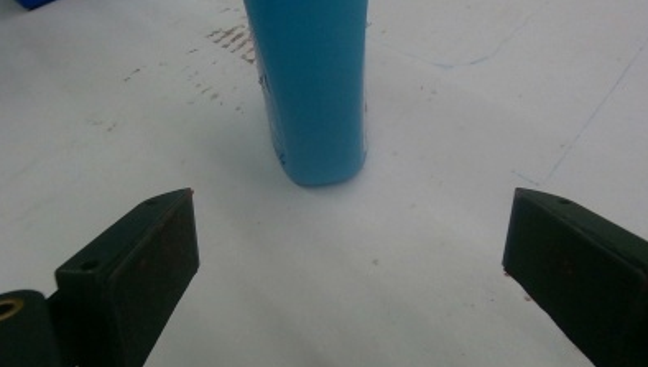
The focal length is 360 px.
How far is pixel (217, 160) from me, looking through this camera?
Estimated at 26.9 centimeters.
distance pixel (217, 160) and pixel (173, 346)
Roughly 13.1 centimeters.
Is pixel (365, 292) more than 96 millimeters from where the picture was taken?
Yes
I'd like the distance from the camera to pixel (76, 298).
Somewhere near 5.9 centimeters.
